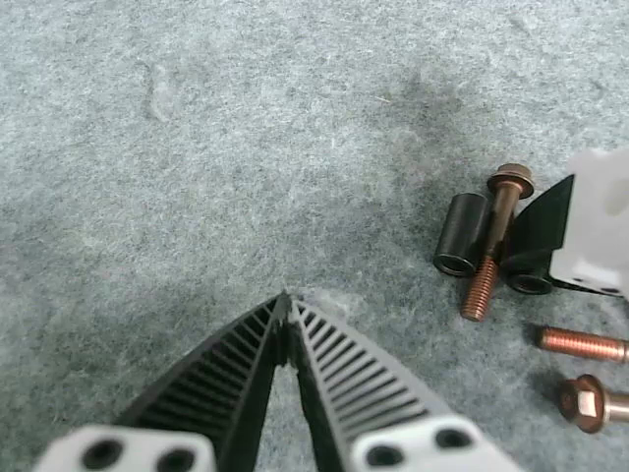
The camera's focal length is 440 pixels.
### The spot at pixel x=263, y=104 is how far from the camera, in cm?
Roughly 23.8 centimetres.

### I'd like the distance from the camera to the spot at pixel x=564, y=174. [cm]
About 21.1 centimetres from the camera.

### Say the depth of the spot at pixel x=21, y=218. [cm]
The camera is 20.9 centimetres from the spot at pixel x=21, y=218.

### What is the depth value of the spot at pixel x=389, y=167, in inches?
Depth: 8.5 inches.

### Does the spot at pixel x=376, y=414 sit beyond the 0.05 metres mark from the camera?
yes

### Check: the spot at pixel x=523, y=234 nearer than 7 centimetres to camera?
no

